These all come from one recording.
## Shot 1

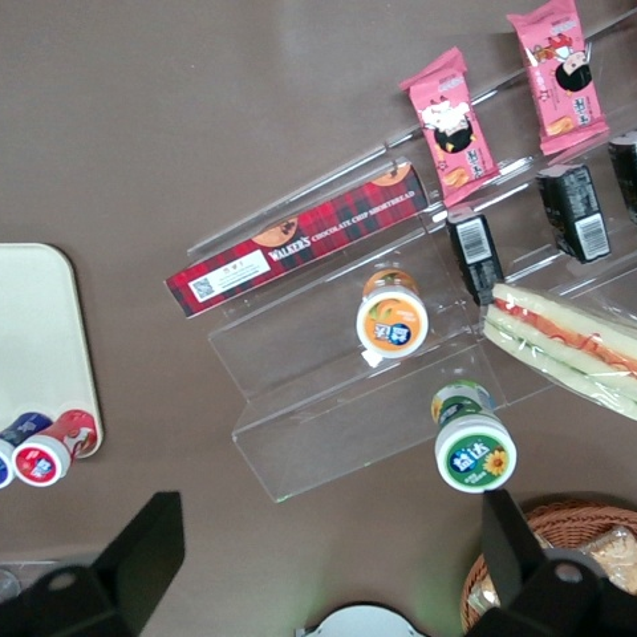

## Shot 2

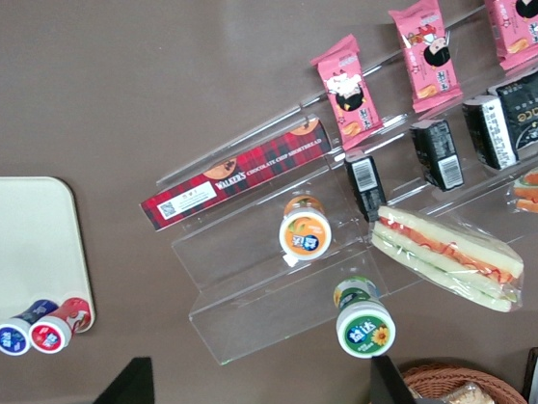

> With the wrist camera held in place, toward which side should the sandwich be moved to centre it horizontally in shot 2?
left
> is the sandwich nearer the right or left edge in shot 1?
right
